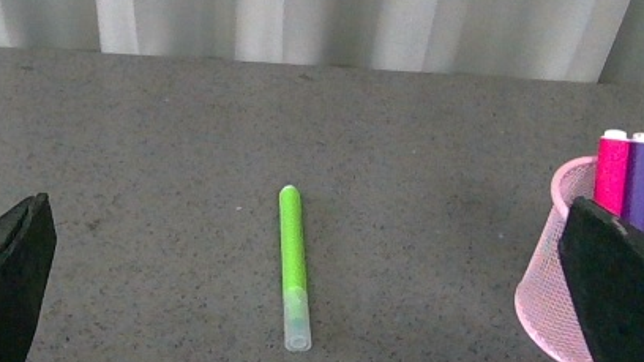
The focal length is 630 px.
(1) What lateral correction lines the TCP up with the pink pen at (614, 147), in inches? Roughly is fine. Say it as you would aloud.
Solution: Right: seven inches
(2) How far should I advance the hand so its fingertips are level with the pink pen at (614, 147), in inches? Roughly is fine. Say it as you would aloud.
Solution: Seven inches
(3) Estimate the left/right move needed to align the gripper with the purple pen at (643, 160). Answer in inches. Roughly is fine. Say it as you would aloud.
Solution: Right: seven inches
(4) How far forward must the end effector still travel before its fingertips draw level with the purple pen at (643, 160), in inches? Roughly is fine. Say it as you would aloud.
Solution: Six inches
